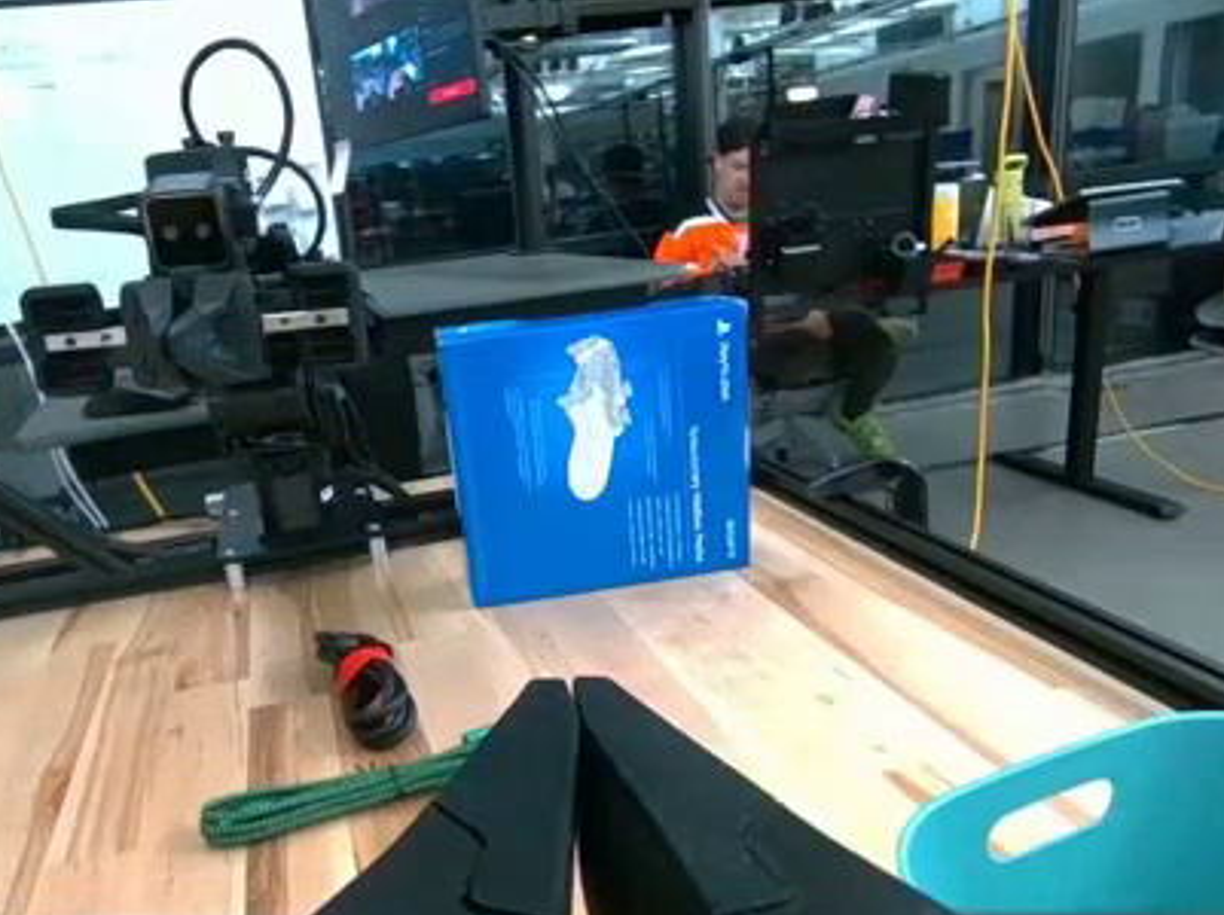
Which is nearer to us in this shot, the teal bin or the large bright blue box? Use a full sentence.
Between the large bright blue box and the teal bin, the nearer to the camera turns out to be the teal bin.

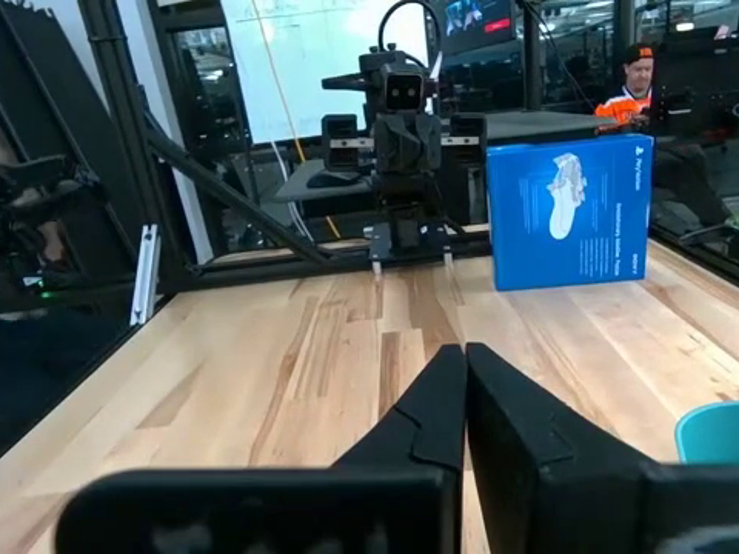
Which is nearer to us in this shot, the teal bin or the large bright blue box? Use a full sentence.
Between the large bright blue box and the teal bin, the nearer to the camera turns out to be the teal bin.

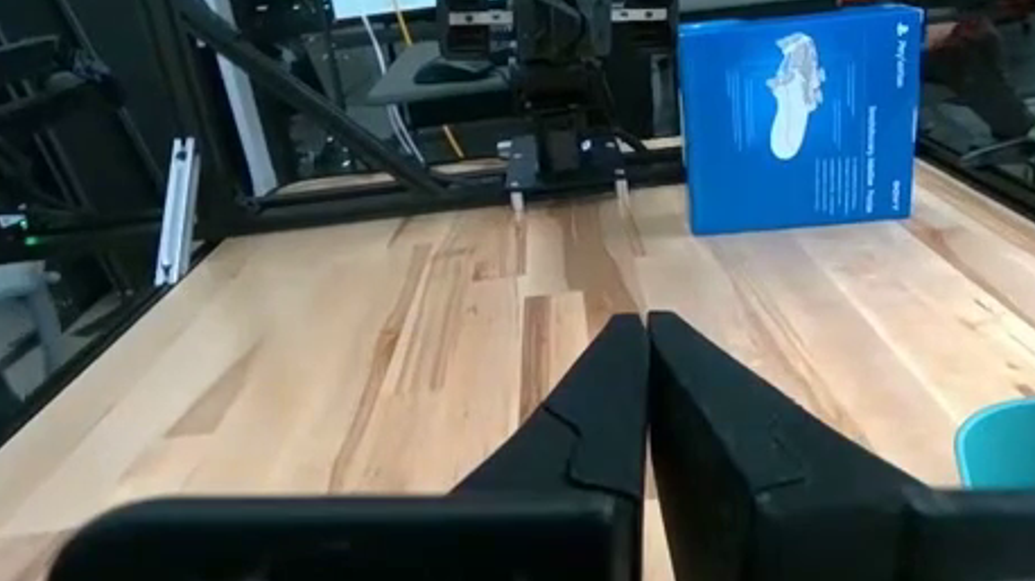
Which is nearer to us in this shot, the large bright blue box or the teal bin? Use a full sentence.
Between the teal bin and the large bright blue box, the nearer to the camera turns out to be the teal bin.

